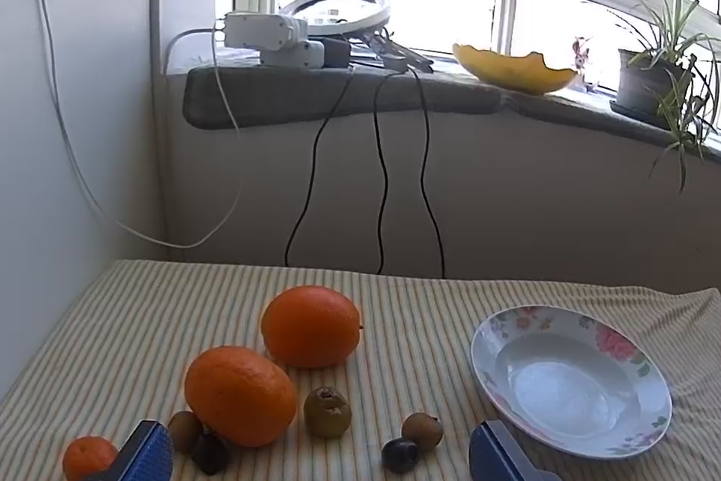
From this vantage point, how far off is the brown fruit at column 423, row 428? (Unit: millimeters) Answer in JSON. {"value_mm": 289}
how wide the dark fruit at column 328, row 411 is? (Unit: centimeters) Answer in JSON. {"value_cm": 3.1}
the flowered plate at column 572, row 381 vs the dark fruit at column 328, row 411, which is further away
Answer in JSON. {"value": "flowered plate"}
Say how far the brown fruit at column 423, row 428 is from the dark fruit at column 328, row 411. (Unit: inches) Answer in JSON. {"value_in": 2.5}
